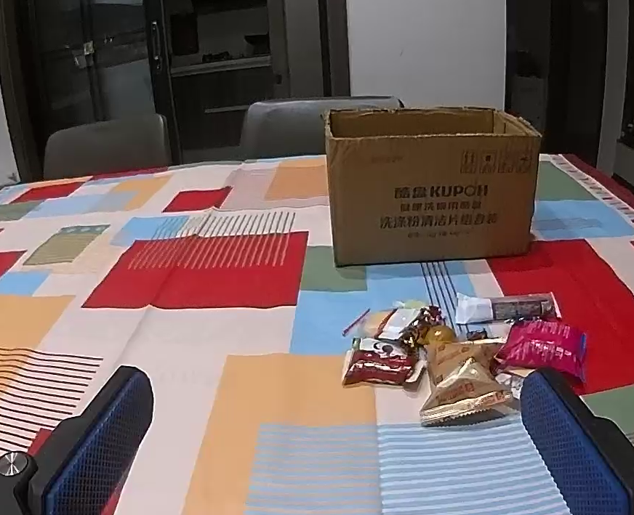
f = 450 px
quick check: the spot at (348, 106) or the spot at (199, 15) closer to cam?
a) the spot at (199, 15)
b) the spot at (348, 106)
b
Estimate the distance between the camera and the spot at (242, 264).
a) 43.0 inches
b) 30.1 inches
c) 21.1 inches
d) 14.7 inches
c
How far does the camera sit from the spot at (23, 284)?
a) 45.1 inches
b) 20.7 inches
b
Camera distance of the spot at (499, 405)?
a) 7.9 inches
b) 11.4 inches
b
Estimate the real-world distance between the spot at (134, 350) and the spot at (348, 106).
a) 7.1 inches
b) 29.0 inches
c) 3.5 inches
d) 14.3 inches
b
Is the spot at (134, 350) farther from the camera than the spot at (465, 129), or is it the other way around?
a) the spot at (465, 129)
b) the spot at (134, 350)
a
